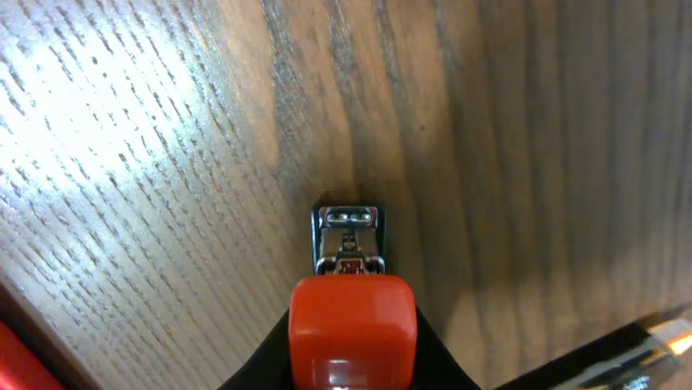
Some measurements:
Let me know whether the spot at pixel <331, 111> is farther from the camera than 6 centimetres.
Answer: Yes.
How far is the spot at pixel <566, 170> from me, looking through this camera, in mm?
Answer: ~94 millimetres.
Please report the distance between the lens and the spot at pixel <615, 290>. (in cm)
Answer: ~11.5 centimetres.
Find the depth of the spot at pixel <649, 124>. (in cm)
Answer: ~9.2 centimetres.
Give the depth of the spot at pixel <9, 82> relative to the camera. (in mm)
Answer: ~72 millimetres.
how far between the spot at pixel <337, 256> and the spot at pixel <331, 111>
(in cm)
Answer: ~3.4 centimetres.
